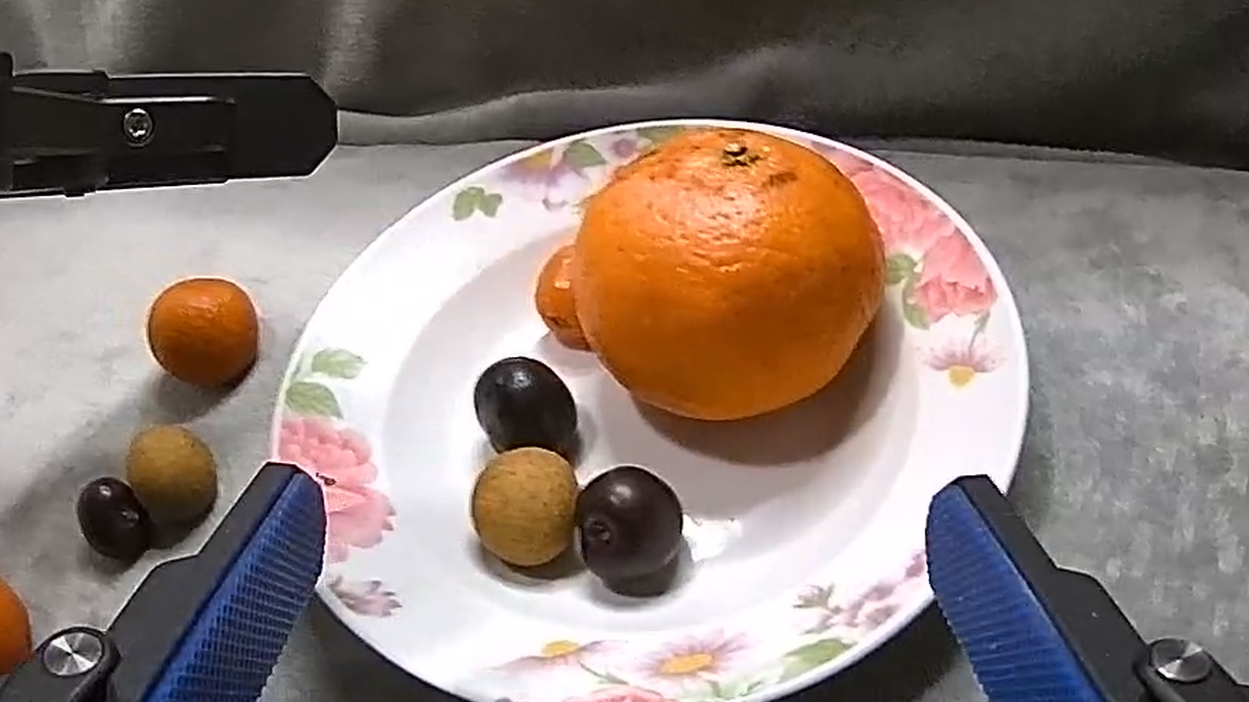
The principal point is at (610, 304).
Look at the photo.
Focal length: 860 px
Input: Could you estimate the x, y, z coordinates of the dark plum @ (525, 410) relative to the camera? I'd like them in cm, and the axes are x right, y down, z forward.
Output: (-2.2, 3.8, 19.9)
